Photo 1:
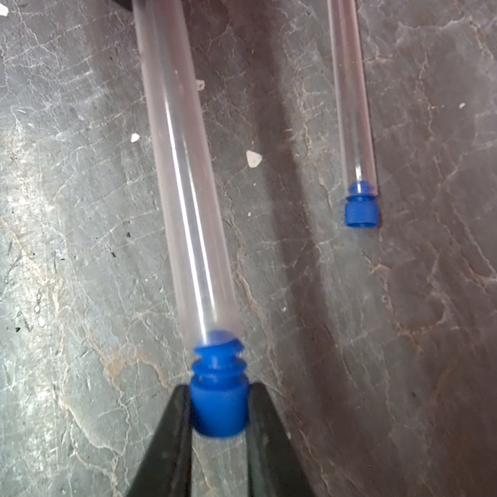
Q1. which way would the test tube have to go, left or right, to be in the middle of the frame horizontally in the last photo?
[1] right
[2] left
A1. [2] left

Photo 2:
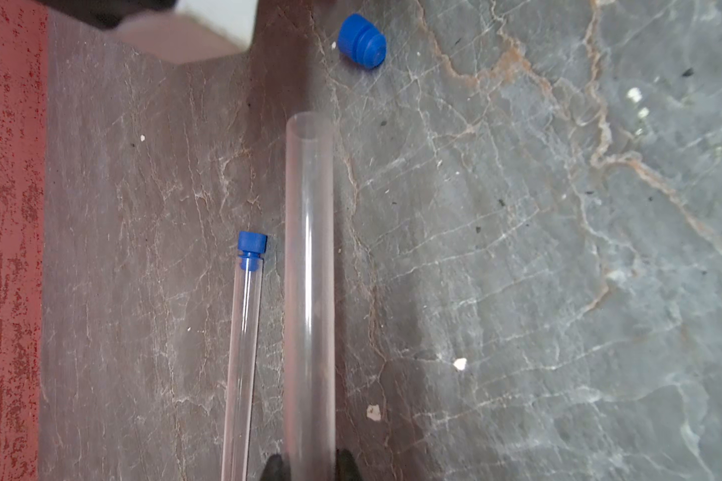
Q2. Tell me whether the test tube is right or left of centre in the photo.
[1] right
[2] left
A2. [2] left

